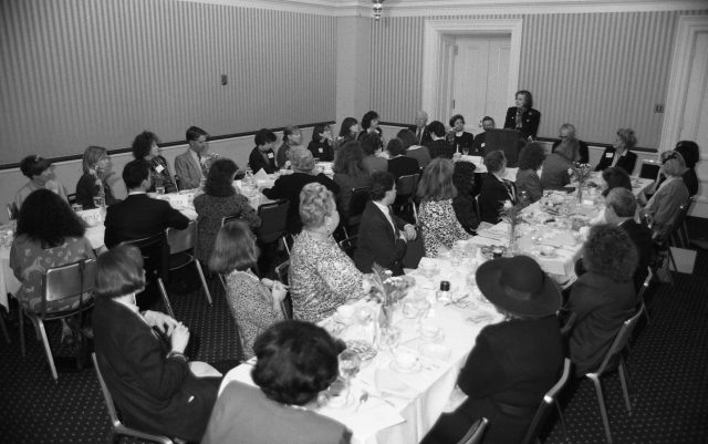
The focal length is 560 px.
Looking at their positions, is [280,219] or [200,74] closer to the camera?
[280,219]

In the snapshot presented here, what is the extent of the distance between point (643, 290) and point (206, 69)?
713 cm

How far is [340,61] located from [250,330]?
9095 mm

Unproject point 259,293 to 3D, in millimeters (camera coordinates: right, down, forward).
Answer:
(-536, 407, 3156)

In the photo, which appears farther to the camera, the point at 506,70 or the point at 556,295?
the point at 506,70

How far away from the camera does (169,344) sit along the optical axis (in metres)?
3.19

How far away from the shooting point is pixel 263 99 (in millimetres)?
9820

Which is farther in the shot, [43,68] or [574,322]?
[43,68]

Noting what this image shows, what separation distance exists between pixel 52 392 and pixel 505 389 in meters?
3.24

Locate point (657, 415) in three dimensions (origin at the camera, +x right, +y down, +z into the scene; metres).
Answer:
(2.10, 1.34, 3.85)

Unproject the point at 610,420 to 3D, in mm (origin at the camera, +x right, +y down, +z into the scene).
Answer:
(1738, 1344, 3779)

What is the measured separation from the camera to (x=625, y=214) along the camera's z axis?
4180mm

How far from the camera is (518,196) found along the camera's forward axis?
602cm

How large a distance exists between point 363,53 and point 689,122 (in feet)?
19.7

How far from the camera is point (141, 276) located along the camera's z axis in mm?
2809

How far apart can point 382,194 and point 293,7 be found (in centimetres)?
685

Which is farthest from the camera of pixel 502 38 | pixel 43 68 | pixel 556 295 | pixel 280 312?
pixel 502 38

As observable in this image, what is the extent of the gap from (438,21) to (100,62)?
6.10 metres

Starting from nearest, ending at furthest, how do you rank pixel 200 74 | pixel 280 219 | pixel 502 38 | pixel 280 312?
pixel 280 312, pixel 280 219, pixel 200 74, pixel 502 38

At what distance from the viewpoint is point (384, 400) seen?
248 centimetres

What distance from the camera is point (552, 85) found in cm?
959

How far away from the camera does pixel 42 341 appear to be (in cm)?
434

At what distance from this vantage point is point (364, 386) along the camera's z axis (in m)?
2.56
